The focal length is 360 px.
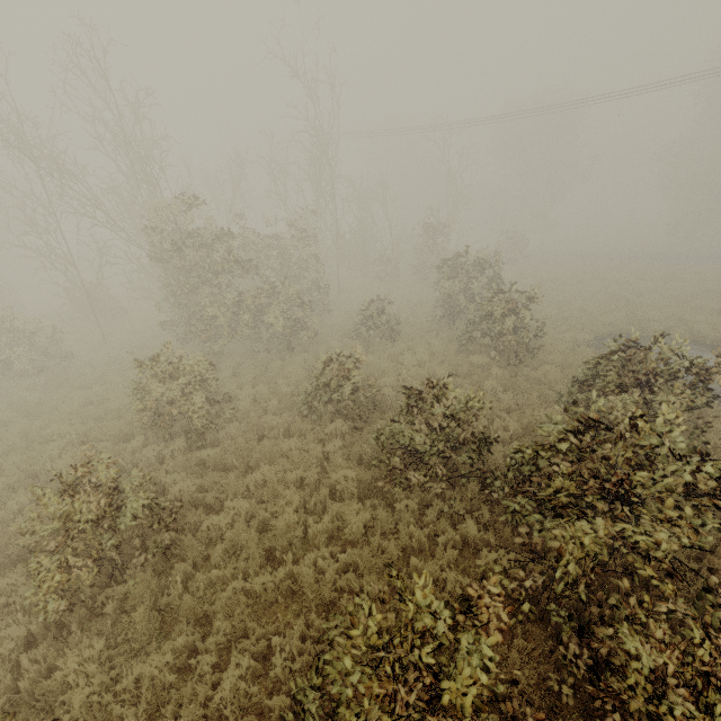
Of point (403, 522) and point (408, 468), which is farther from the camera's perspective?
point (408, 468)

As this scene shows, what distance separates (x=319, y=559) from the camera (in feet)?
20.1

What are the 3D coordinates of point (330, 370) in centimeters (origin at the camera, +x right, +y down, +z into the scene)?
(-79, 25, 957)

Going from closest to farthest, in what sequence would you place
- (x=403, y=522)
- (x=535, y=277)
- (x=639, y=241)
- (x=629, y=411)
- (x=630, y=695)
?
(x=630, y=695), (x=629, y=411), (x=403, y=522), (x=535, y=277), (x=639, y=241)

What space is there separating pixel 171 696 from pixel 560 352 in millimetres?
13928

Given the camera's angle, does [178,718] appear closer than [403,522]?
Yes

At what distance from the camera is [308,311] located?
15.0 metres

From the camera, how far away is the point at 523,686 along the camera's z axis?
4.37 metres

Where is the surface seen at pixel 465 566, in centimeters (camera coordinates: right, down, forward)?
(179, 350, 613)

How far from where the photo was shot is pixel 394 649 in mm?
3061

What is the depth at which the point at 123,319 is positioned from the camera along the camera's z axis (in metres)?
21.8

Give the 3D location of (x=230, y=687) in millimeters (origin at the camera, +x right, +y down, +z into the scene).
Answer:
(-1667, 4192, 4617)

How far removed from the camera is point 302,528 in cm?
668

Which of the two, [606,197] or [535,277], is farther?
[606,197]

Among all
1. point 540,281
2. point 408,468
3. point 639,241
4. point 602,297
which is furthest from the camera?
point 639,241

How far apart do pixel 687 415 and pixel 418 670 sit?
10.4 metres

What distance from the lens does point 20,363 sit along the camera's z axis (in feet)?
45.0

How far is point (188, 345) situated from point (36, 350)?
566 centimetres

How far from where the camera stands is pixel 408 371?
43.8ft

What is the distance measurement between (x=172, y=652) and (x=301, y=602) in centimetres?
182

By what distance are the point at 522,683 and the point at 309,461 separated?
5258 mm

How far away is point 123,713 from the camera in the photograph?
4426 mm
